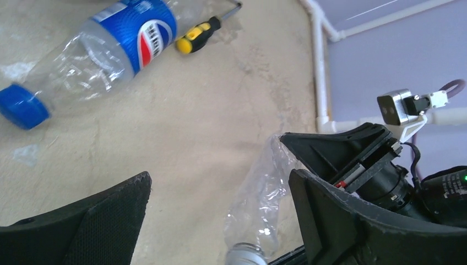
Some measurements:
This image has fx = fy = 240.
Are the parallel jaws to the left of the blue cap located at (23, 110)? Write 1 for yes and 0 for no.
0
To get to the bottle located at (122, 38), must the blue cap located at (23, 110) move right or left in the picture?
right
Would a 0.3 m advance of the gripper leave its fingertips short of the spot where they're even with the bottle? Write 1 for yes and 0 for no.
0
